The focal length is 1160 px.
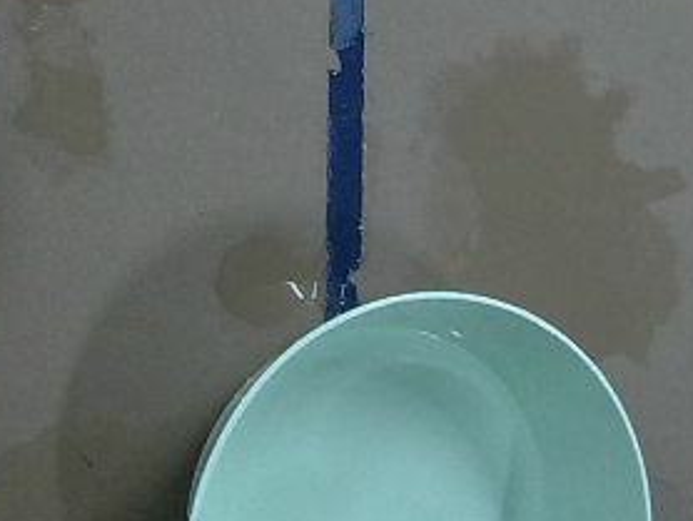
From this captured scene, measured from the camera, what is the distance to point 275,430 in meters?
0.29

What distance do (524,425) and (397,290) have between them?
0.161 feet

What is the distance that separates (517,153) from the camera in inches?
12.96

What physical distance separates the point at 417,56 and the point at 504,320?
8.1cm

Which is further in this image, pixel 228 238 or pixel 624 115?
pixel 624 115

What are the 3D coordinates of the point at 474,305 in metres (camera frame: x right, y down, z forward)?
(0.031, 0.011, 0.278)

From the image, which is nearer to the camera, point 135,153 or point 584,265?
point 135,153

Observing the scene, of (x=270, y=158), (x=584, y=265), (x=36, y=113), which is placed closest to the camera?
(x=36, y=113)

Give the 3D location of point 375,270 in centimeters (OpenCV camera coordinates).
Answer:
(0.8, 0.3, 31.4)

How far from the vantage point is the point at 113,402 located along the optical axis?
0.29 metres

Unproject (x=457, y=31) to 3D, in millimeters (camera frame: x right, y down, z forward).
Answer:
(31, -64, 322)

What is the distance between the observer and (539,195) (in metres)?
0.33

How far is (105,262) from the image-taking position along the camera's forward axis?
288 mm

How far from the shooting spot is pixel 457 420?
0.31 metres

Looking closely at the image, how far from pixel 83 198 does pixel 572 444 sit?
139 mm

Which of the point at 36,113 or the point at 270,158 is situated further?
the point at 270,158

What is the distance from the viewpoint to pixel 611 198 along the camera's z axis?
34.1 cm

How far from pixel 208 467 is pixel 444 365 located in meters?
0.08

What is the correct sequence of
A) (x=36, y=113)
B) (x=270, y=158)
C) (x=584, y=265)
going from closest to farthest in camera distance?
(x=36, y=113) < (x=270, y=158) < (x=584, y=265)

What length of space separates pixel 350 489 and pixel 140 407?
58 millimetres

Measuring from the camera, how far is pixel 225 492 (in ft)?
0.95

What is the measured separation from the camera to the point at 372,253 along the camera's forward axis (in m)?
0.31

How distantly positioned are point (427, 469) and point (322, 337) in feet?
0.20
